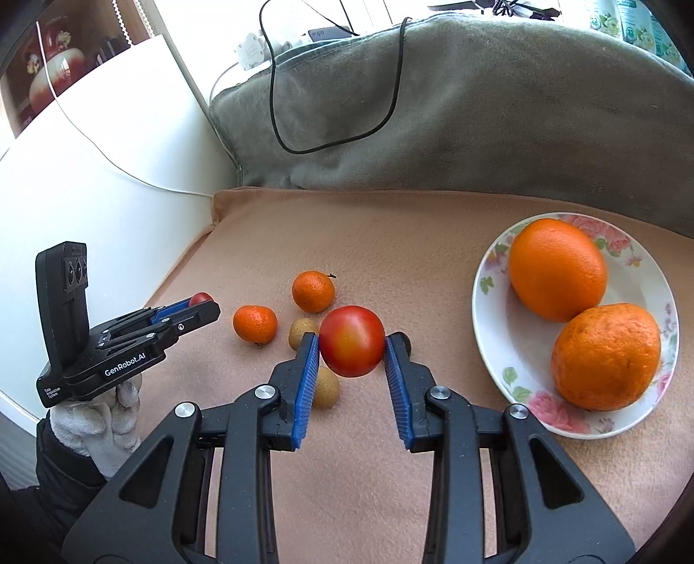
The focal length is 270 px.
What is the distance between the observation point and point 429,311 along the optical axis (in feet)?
0.650

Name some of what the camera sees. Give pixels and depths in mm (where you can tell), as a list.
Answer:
- larger red-orange tomato (351,341): 106 mm
- thin cord (153,186)
- floral plate (490,326): 149 mm

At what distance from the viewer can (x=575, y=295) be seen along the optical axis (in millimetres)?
114

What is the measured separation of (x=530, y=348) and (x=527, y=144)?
0.165 metres

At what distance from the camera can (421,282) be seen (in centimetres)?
21.8

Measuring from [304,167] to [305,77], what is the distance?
145 millimetres

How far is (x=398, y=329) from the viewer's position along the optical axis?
7.77 inches

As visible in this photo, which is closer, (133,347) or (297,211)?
(133,347)

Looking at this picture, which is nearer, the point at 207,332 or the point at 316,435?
the point at 316,435

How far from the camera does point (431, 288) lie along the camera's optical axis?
21.1 centimetres

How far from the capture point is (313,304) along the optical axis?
0.727ft

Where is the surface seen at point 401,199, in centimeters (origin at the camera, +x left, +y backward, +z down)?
(-5.9, -29.1, -8.4)

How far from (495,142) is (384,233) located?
0.144 m

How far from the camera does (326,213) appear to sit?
328 millimetres

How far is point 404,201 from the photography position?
0.287m

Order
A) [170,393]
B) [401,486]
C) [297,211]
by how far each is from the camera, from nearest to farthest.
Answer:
1. [401,486]
2. [170,393]
3. [297,211]

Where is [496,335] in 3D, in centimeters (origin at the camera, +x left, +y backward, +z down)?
(-9.2, -14.6, 3.8)

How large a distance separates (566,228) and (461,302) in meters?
0.098
